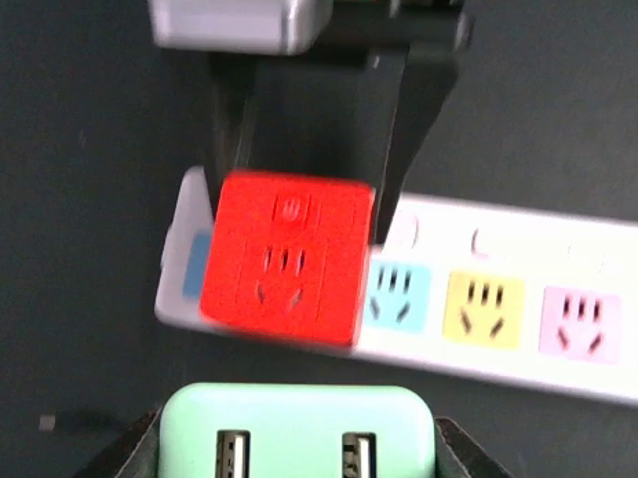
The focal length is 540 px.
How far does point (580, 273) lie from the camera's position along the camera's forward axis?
24.8 centimetres

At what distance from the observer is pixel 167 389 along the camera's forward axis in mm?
285

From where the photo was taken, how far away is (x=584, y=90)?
0.30 meters

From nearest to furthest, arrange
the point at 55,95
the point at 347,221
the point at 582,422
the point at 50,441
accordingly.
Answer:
1. the point at 347,221
2. the point at 582,422
3. the point at 50,441
4. the point at 55,95

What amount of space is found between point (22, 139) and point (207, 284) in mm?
208

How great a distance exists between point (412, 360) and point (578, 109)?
16.3cm

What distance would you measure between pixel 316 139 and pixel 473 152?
86mm

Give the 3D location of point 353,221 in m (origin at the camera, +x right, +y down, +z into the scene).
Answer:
(0.013, -0.007, 0.203)

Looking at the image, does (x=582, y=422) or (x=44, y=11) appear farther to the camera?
(x=44, y=11)

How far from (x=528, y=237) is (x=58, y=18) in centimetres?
31.8

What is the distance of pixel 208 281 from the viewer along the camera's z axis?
0.20 meters

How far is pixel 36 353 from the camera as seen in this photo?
0.976ft

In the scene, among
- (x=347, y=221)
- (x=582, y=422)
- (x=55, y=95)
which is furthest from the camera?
(x=55, y=95)

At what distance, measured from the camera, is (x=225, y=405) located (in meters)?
0.08

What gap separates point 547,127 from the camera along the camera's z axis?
0.29 meters

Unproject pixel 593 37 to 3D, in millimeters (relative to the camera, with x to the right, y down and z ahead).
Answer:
(149, -110, 305)

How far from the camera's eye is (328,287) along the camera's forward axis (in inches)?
7.79

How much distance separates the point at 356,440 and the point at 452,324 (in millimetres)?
177

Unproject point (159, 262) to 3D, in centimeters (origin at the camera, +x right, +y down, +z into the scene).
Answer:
(-9.0, 1.3, 30.2)

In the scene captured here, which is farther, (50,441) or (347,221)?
(50,441)

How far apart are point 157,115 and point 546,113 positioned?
0.22m

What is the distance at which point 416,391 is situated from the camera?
27.1cm
